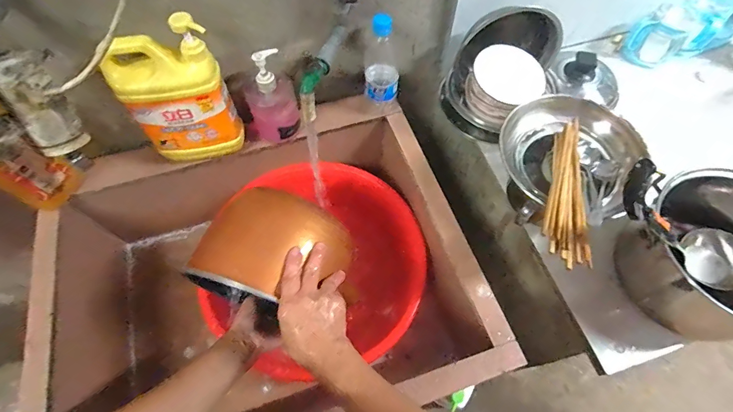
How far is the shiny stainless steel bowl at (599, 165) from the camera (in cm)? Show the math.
Endpoints: (500, 154), (648, 154)
Actual span ≈ 22.5 cm
Span in the image = 648 − 500 = 148 px
Focal length ≈ 380 px
Distance from the camera = focal length × actual span / span in the image = 380 × 22.5 / 148 = 57.8 cm
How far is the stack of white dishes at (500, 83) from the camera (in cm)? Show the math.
Endpoints: (498, 44), (498, 133)
Actual span ≈ 15.8 cm
Span in the image = 133 − 44 = 89 px
Distance from the camera = focal length × actual span / span in the image = 380 × 15.8 / 89 = 67.5 cm
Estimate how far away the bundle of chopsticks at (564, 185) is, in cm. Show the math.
Endpoints: (556, 133), (569, 269)
Actual span ≈ 19.1 cm
Span in the image = √((569 − 556)² + (269 − 133)²) = 137 px
Distance from the camera = focal length × actual span / span in the image = 380 × 19.1 / 137 = 53.0 cm
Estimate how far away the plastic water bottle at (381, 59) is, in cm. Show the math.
Endpoints: (380, 13), (381, 106)
Actual span ≈ 17.2 cm
Span in the image = √((381 − 380)² + (106 − 13)²) = 93 px
Distance from the camera = focal length × actual span / span in the image = 380 × 17.2 / 93 = 70.3 cm
